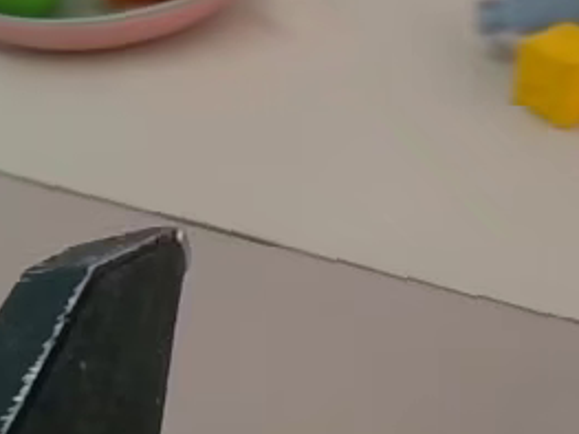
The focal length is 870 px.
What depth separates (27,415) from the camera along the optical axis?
0.064 meters

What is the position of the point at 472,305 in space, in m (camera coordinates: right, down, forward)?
(0.071, 0.034, 0.334)

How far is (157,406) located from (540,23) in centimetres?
43.2

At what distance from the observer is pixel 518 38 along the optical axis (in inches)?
19.02

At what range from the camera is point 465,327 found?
32.5 centimetres

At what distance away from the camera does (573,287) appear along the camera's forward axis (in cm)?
33.9

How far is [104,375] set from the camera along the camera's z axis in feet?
0.249

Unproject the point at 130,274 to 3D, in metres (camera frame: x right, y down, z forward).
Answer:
(-0.015, 0.005, 0.084)

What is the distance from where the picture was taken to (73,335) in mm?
71

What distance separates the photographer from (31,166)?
0.432 m

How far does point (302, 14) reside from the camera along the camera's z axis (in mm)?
576

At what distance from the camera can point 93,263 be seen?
0.080 meters

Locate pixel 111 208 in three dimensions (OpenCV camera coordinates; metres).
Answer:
(-0.079, -0.005, 0.400)
